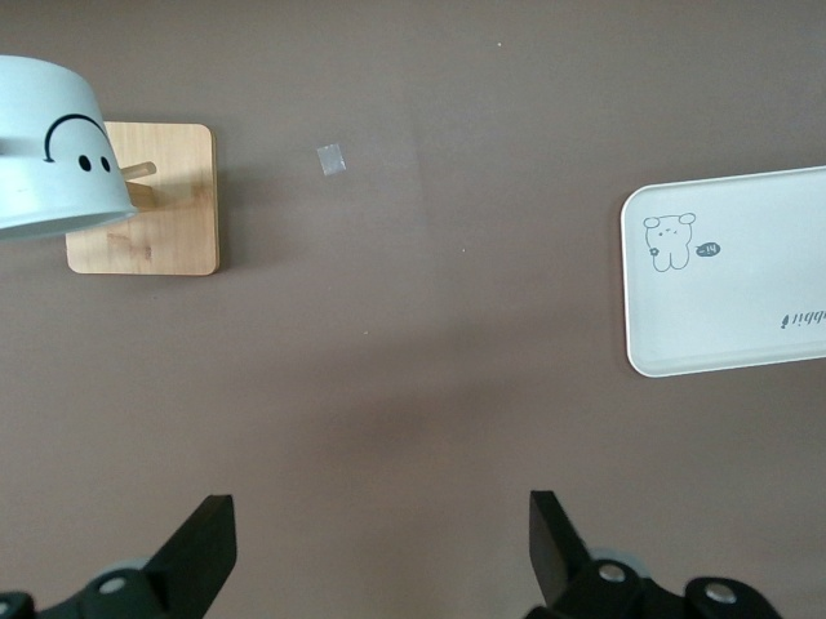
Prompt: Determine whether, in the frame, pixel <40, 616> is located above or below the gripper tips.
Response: Below.

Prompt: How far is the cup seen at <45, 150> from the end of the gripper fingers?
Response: About 26.9 centimetres.

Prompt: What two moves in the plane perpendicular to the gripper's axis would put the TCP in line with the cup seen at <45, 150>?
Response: Left: 19.4 centimetres; up: 14.3 centimetres.

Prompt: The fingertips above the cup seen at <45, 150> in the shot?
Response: No.

